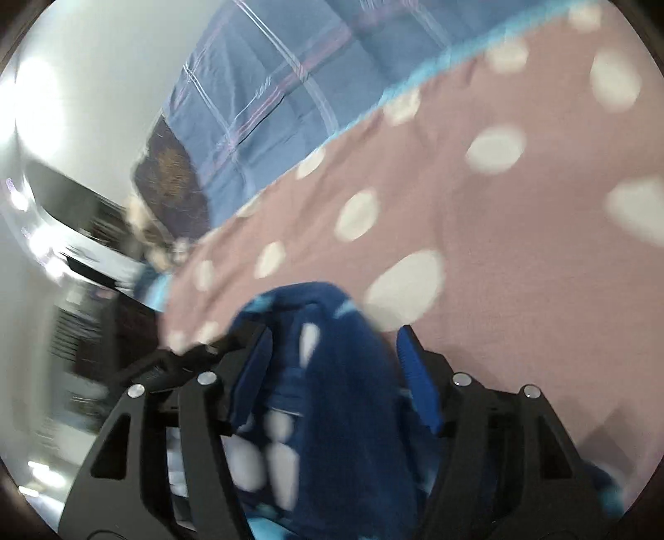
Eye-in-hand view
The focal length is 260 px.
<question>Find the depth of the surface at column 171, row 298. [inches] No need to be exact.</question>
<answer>23 in</answer>
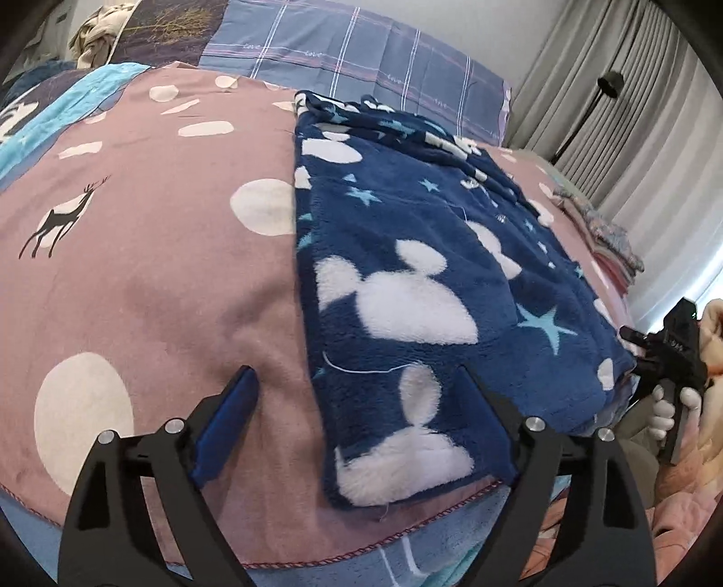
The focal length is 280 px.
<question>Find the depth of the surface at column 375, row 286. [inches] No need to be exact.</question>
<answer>5 in</answer>
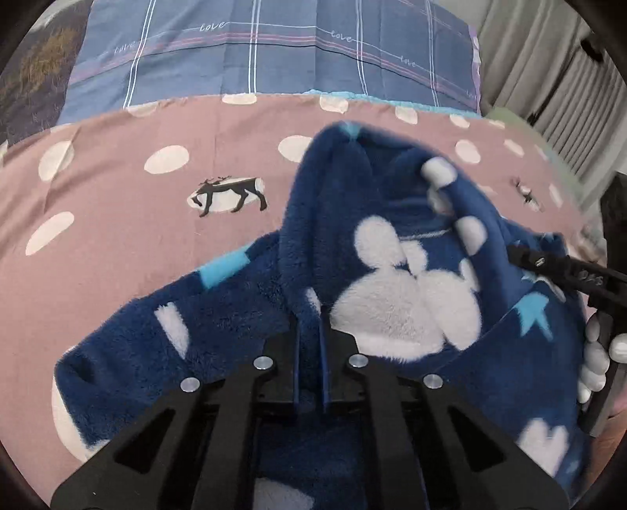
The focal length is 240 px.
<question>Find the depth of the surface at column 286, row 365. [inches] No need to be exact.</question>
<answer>3 in</answer>
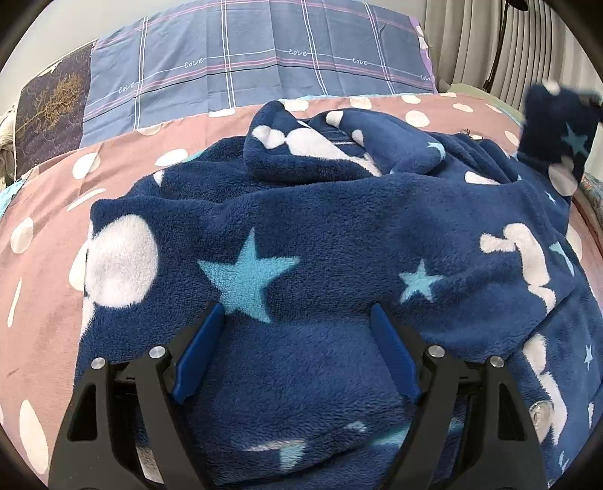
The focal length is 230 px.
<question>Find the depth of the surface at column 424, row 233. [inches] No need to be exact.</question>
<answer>4 in</answer>
